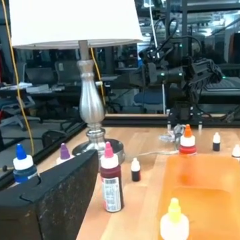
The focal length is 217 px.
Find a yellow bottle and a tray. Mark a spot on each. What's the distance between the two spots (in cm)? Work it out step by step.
Yellow bottle: pixel (174, 217), depth ≈ 20.1 cm
Tray: pixel (207, 187), depth ≈ 41.3 cm
Offset across the image ≈ 9.1 cm
Depth offset = 41.3 − 20.1 = 21.2 cm
Distance = √(offset across the image² + depth offset²) = √(9.1² + 21.2²) = 23.1 cm
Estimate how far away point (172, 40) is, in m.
0.636
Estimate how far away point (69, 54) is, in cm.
236.4
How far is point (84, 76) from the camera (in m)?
0.471
